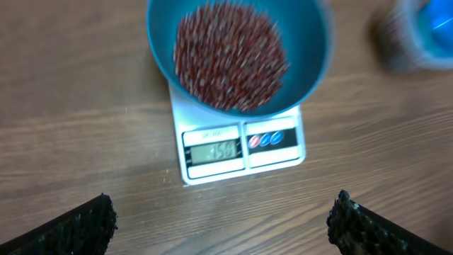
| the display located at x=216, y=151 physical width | 0.021m |
